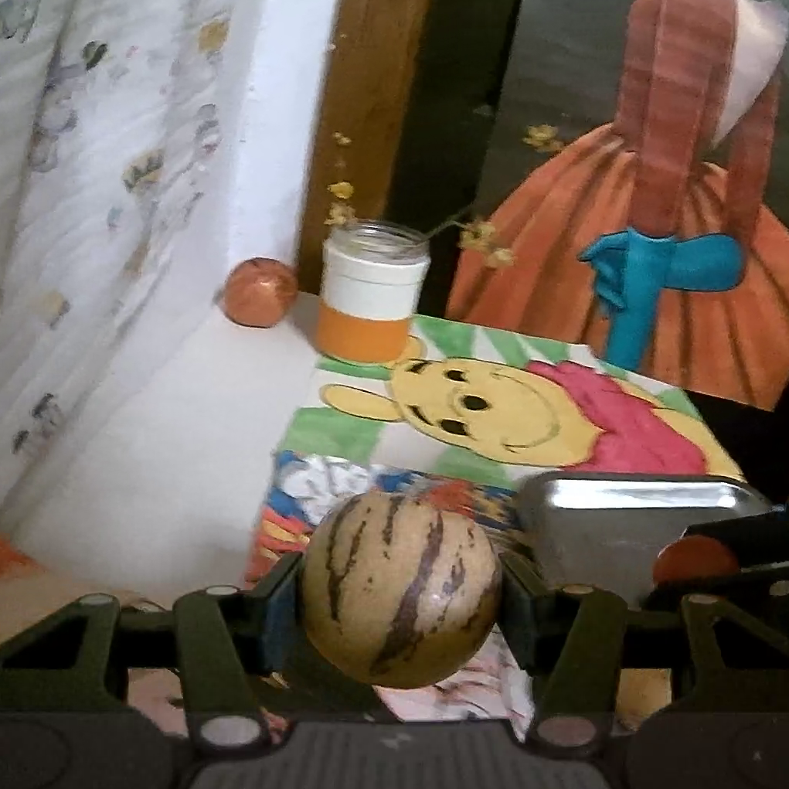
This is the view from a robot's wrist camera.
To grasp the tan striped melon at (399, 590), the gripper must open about 4.6 centimetres.
